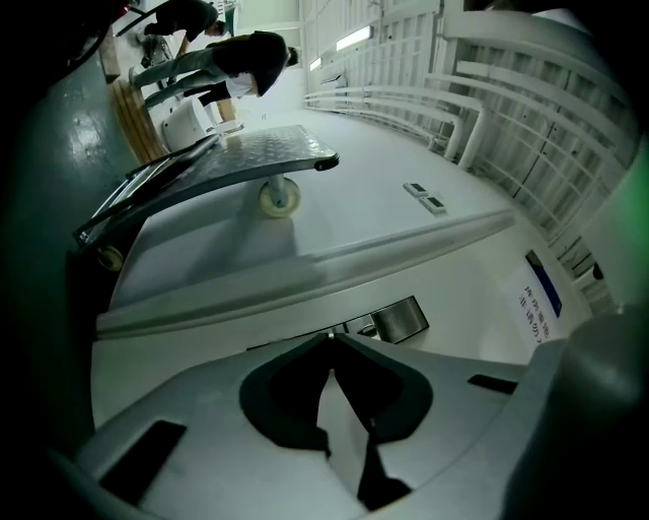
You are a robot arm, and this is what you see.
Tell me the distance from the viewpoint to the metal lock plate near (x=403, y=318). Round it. I'd say 25cm.
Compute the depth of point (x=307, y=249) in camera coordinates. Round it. It's about 40cm away.
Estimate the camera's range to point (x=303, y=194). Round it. I'd estimate 55cm.
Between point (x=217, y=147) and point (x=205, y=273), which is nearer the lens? The closer one is point (x=205, y=273).
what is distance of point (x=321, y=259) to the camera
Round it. Somewhere near 35cm.
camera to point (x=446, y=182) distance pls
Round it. The depth is 65cm.
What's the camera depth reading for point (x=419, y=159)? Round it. Maybe 83cm.
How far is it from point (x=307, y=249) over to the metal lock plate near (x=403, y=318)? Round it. It comes to 27cm.
